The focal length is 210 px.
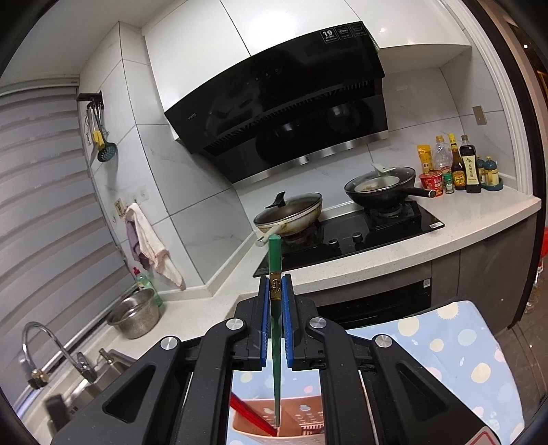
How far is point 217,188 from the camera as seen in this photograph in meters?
1.068

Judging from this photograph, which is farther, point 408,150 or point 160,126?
point 408,150

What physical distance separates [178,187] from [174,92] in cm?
44.2

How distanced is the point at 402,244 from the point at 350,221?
0.381 m

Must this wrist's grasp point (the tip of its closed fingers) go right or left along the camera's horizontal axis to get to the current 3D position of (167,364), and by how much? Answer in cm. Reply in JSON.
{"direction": "left", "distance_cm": 3.7}

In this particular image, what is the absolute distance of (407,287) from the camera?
1.935 feet

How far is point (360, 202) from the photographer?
80.7cm

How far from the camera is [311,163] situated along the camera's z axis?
1087 mm

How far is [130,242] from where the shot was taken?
0.754 m

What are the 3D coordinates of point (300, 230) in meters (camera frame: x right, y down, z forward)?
(0.101, 0.002, 0.864)

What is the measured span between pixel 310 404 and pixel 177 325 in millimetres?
611

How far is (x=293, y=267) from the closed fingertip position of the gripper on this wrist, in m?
0.658

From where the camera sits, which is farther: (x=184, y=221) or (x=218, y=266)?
(x=218, y=266)

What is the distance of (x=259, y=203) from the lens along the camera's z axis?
49.06 inches

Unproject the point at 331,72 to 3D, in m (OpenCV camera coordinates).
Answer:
(0.206, -0.577, 0.597)

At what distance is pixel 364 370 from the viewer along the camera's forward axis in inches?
2.47

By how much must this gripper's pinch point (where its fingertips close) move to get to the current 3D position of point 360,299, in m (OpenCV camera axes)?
(0.286, 0.196, 0.517)

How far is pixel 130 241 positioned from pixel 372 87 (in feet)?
3.921

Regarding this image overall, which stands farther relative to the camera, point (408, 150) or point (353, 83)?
point (408, 150)

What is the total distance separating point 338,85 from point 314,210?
0.513 metres

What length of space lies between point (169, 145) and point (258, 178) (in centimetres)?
51.4

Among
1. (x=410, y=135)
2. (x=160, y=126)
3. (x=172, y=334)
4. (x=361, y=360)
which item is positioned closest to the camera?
(x=361, y=360)

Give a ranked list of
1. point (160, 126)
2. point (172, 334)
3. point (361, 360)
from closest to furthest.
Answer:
point (361, 360), point (172, 334), point (160, 126)

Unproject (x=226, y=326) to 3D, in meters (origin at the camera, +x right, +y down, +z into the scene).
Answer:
(-0.019, 0.038, 0.076)

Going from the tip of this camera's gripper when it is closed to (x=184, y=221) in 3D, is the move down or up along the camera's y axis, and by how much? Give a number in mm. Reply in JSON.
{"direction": "up", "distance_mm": 71}

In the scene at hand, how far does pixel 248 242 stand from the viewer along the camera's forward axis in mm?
1184

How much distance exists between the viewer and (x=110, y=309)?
721 millimetres
